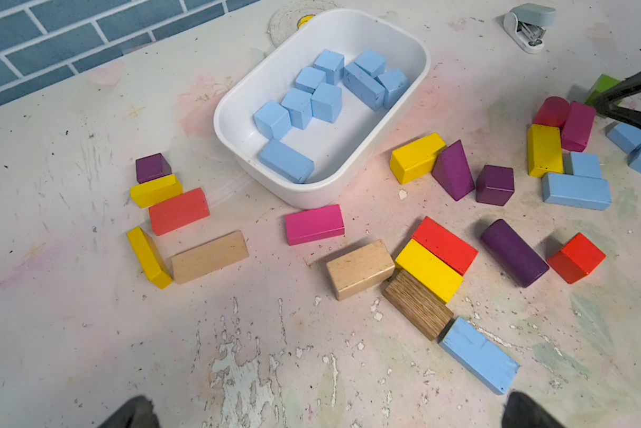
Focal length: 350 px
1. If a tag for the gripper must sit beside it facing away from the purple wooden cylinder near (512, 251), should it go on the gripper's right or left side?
Left
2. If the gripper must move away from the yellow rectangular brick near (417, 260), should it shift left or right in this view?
Left
